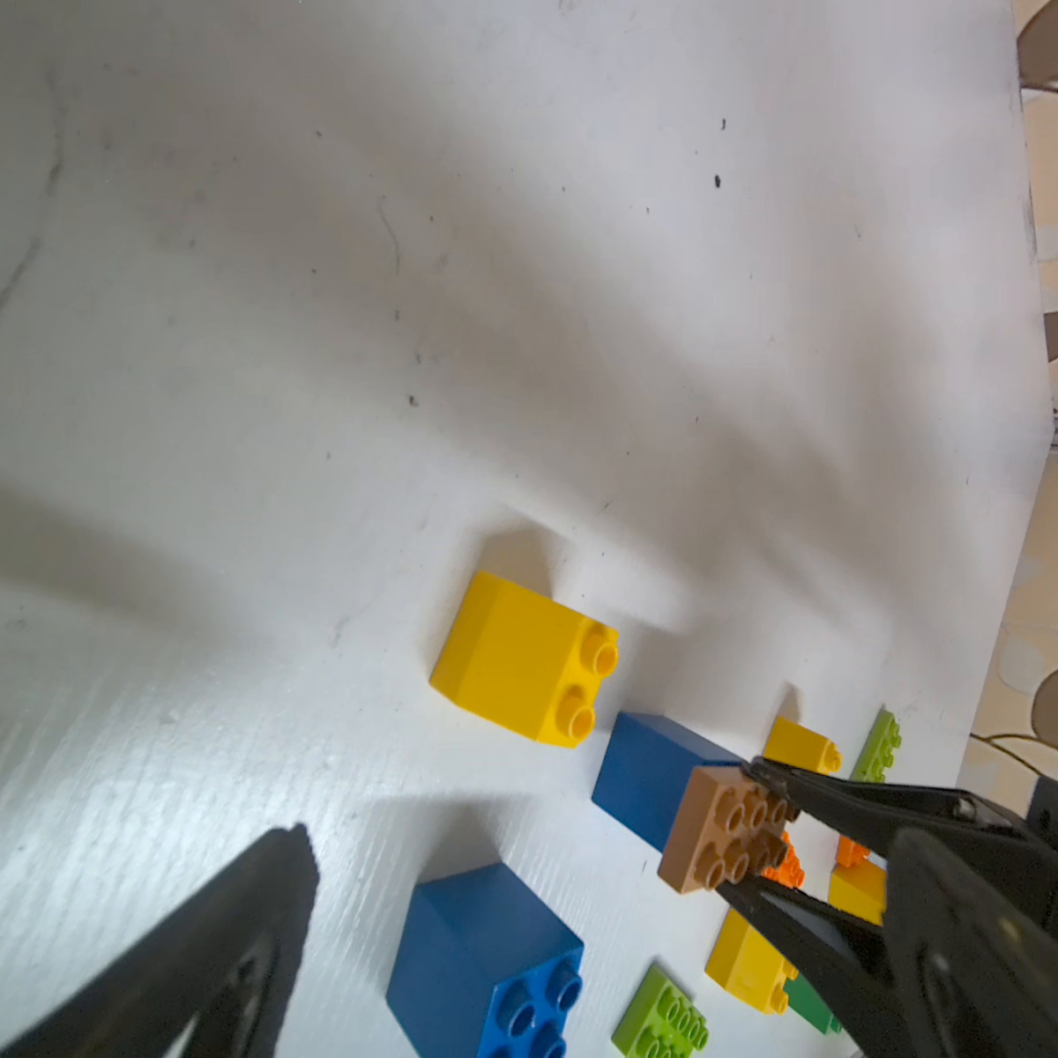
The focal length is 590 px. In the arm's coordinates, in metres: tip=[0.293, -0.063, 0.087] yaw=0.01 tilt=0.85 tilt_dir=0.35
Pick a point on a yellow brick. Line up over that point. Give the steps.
Yellow brick: pixel (526, 663)
Spot straight below the gripper: (377, 702)
Error right in the image ≈ 0.027 m
Error up in the image ≈ 0.008 m
Image right, in the arm's axes = (cos(yaw), sin(yaw)) = (cos(0.01), sin(0.01)) = (1.000, 0.010)
Image up, in the arm's axes = (-sin(yaw), cos(yaw)) = (-0.010, 1.000)
Move = error right · image right + error up · image up = 0.027 · (1.000, 0.010) + 0.008 · (-0.010, 1.000) = (0.027, 0.008) m
Goal = tip + move = (0.293, -0.063) + (0.027, 0.008) = (0.320, -0.055) m
Length of the move = √(0.027² + 0.008²) = 0.028 m
Lined up before the move (within 0.02 m)? 0.028 ≥ 0.02, so no
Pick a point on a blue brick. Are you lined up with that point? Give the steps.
Blue brick: pixel (486, 982)
Spot straight below the gripper: (377, 702)
Error right in the image ≈ 0.005 m
Error up in the image ≈ -0.059 m
Image right, in the arm's axes = (cos(yaw), sin(yaw)) = (cos(0.01), sin(0.01)) = (1.000, 0.010)
Image up, in the arm's axes = (-sin(yaw), cos(yaw)) = (-0.010, 1.000)
Move = error right · image right + error up · image up = 0.005 · (1.000, 0.010) + (-0.059) · (-0.010, 1.000) = (0.006, -0.059) m
Goal = tip + move = (0.293, -0.063) + (0.006, -0.059) = (0.299, -0.122) m
Length of the move = √(0.006² + (-0.059)²) = 0.059 m
Lined up (within 0.02 m)? 0.059 ≥ 0.02, so no
